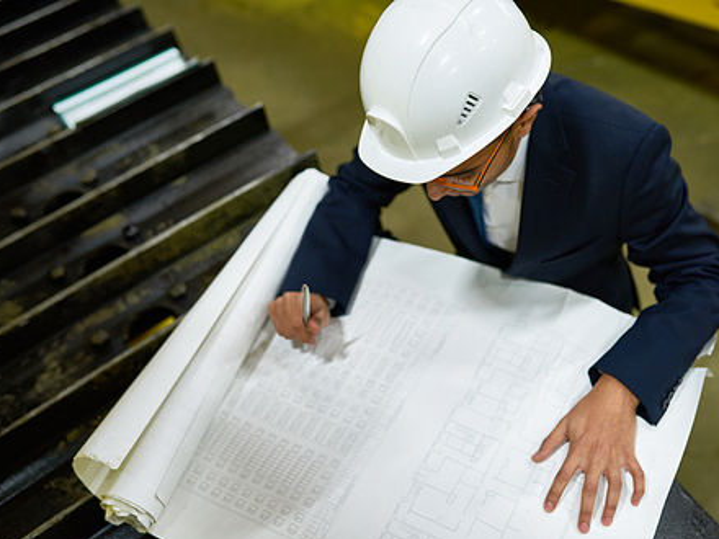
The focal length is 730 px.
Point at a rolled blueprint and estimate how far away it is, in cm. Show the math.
Position in the image: (192, 369)
Edge pixels: (107, 516), (316, 170)
Size in the image = sqrt((316 - 107)**2 + (516 - 170)**2) = 404 px
Real size ~ 60.1 cm
Distance from the camera = focal length * real size / size in the image = 730 * 60.1 / 404 = 108.6 cm
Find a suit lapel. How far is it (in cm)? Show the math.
Position in the image: (543, 185)
Edge pixels: (533, 265), (551, 84)
Size in the image = sqrt((551 - 533)**2 + (265 - 84)**2) = 182 px
Real size ~ 28.3 cm
Distance from the camera = focal length * real size / size in the image = 730 * 28.3 / 182 = 113.5 cm
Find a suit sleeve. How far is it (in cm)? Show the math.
Position in the image: (672, 275)
Edge pixels: (656, 422), (665, 131)
Size in the image = sqrt((665 - 656)**2 + (422 - 131)**2) = 291 px
Real size ~ 42.7 cm
Distance from the camera = focal length * real size / size in the image = 730 * 42.7 / 291 = 107.1 cm
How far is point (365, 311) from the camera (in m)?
1.199
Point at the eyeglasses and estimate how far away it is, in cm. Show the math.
Position in the image: (477, 183)
Edge pixels: (455, 188), (541, 93)
Size in the image = sqrt((541 - 455)**2 + (188 - 93)**2) = 128 px
Real size ~ 18.5 cm
Distance from the camera = focal length * real size / size in the image = 730 * 18.5 / 128 = 105.5 cm
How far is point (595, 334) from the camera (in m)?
1.093
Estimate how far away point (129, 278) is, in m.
1.244
